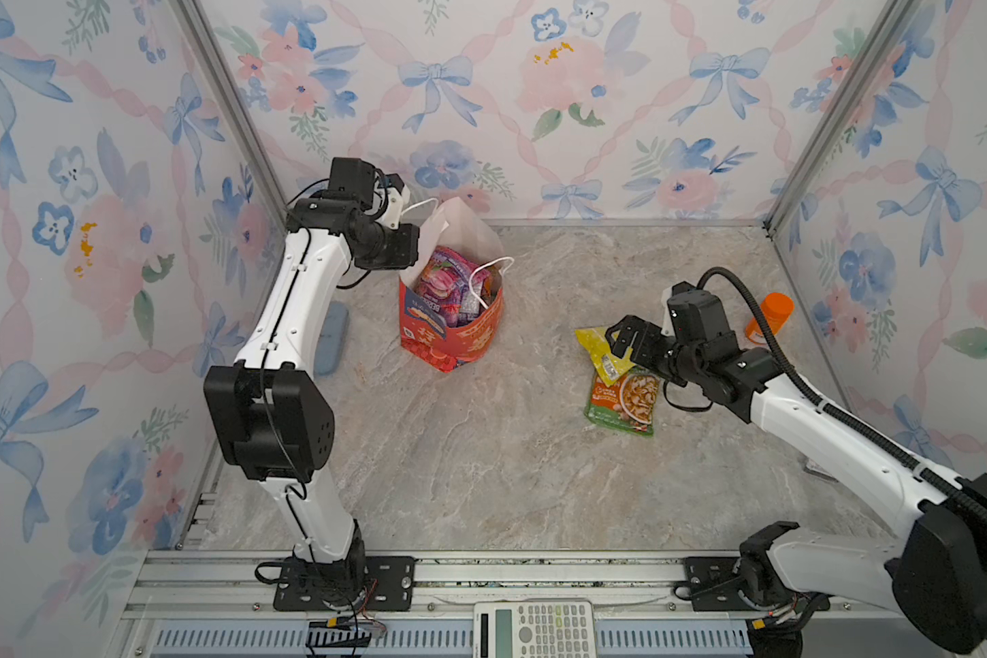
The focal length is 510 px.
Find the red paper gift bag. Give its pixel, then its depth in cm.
(451, 302), 84.4 cm
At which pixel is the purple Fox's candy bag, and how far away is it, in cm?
(455, 286), 85.2 cm
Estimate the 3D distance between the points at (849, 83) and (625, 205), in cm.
49.1
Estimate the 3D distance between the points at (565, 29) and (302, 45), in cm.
48.2
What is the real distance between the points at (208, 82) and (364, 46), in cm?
29.8
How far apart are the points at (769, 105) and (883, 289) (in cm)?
41.2
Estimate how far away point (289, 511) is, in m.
0.558
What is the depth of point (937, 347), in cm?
79.9
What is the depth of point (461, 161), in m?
1.137
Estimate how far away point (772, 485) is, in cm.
85.3
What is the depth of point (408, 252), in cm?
75.8
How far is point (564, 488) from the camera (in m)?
0.844
